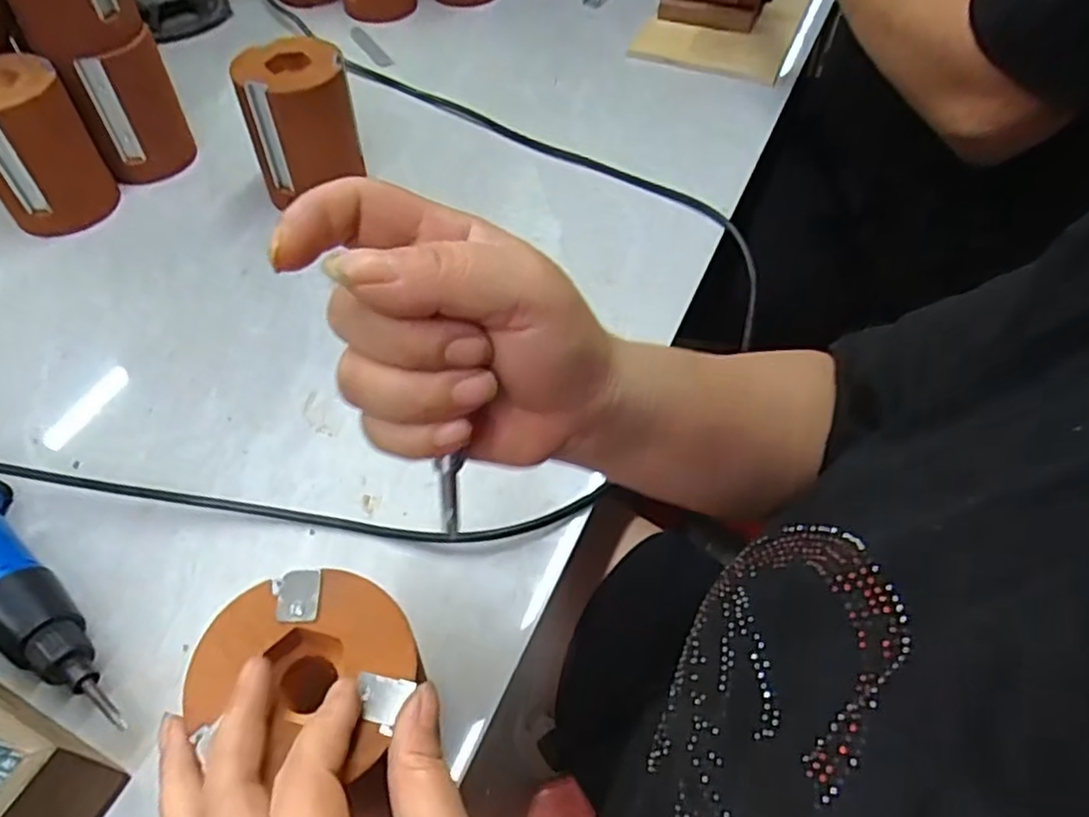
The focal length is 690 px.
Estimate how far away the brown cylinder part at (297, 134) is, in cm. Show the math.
Edge pixels: (277, 39), (324, 183)
Real span ≈ 11.5 cm
Span in pixels = √((324 − 277)² + (183 − 39)²) = 151 px
Distance = focal length × real span / span in pixels = 690 × 11.5 / 151 = 52.5 cm
